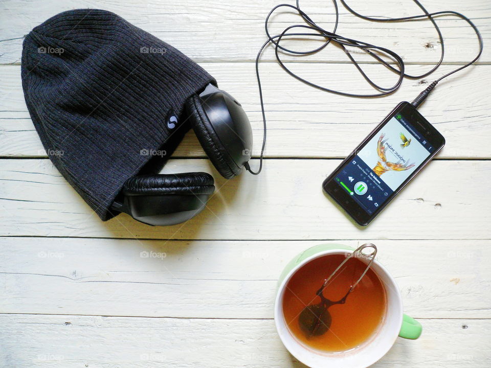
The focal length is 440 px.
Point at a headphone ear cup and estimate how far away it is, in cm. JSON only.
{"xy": [165, 197], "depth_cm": 44.1}
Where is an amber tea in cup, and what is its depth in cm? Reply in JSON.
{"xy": [340, 315], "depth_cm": 44.2}
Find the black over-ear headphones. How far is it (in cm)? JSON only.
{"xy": [193, 186], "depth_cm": 44.5}
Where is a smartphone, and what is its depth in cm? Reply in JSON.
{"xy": [383, 163], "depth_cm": 51.4}
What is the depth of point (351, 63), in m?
0.532
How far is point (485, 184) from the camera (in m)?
0.525
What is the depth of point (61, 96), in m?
0.493
